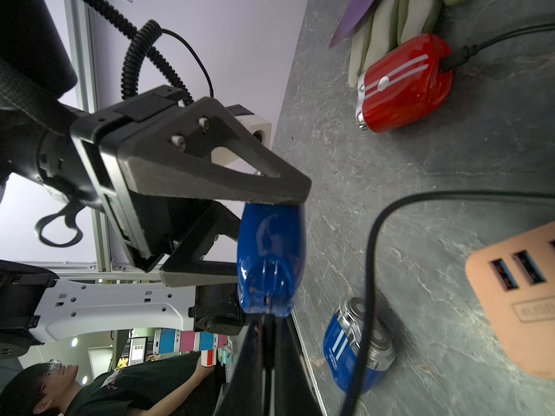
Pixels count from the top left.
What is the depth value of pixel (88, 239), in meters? Its depth is about 0.584 m.
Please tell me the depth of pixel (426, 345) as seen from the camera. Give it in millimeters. 173 mm.
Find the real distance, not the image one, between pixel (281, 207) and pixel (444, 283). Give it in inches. 5.3 in
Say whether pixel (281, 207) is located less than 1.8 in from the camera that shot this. no
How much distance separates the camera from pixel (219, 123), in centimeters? Estimated at 11.2 cm.
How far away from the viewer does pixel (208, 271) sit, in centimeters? About 14.2 cm from the camera.
